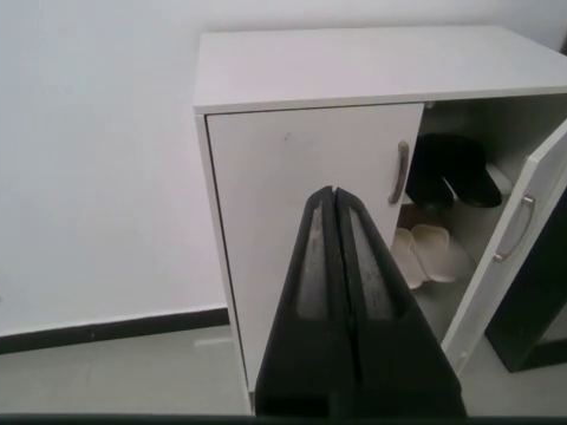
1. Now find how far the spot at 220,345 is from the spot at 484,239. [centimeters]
77.4 cm
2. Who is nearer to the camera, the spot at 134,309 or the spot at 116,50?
The spot at 116,50
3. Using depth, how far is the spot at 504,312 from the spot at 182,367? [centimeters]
92.9 cm
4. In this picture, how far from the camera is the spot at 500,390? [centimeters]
106.5 cm
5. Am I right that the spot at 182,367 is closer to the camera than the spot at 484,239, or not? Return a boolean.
False
